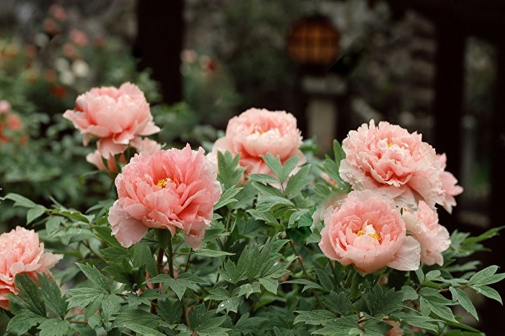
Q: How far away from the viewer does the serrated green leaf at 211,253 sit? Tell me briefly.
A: 1.48 m, roughly.
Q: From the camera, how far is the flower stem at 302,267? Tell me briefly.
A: About 1.59 m from the camera.
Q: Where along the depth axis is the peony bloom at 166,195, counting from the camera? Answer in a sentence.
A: I'd say 1.40 m.
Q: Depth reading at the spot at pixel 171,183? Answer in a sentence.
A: It's 1.42 m away.
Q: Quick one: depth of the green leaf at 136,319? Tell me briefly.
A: 1.45 m, roughly.
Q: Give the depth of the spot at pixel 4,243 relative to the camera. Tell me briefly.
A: 1.63 m.
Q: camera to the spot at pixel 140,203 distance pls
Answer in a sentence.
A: The spot at pixel 140,203 sits about 1.41 m away.
